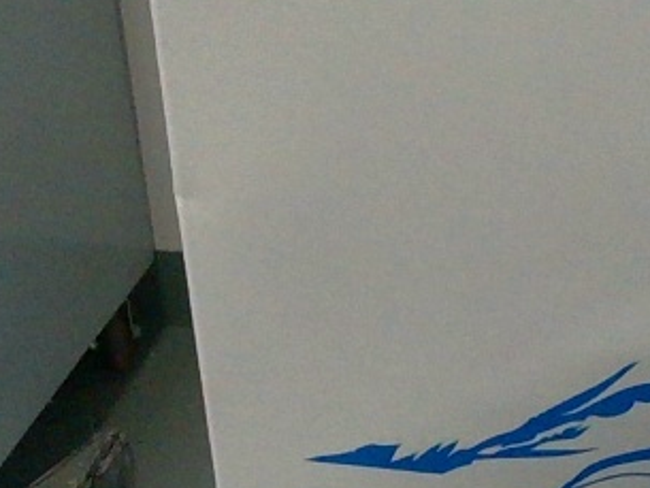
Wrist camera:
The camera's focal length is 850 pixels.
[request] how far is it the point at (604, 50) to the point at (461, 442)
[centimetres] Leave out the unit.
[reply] 13.0
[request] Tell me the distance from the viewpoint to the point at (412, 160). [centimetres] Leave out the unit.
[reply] 22.8
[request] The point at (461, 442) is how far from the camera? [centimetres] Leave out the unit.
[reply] 26.9
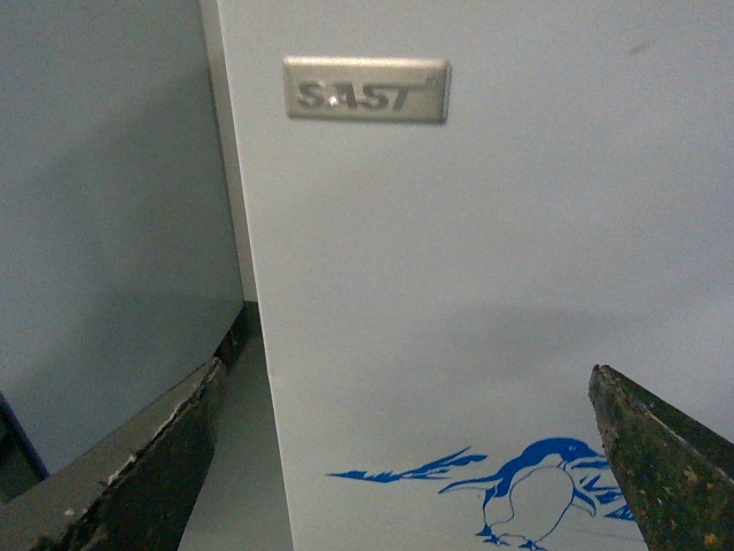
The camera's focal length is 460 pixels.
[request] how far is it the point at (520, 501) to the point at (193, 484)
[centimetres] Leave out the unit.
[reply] 27.8
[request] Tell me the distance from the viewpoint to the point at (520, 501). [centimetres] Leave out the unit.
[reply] 30.4
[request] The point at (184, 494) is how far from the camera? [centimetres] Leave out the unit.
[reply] 8.3
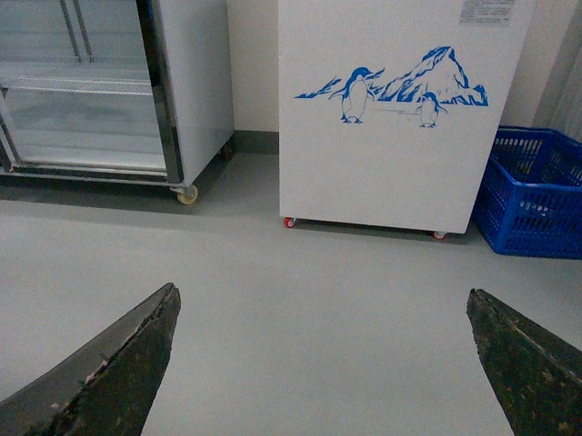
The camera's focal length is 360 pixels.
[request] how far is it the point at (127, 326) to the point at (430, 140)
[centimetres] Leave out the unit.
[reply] 80.7
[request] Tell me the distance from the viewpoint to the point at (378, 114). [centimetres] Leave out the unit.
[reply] 76.9
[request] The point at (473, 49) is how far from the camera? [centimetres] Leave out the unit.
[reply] 68.3
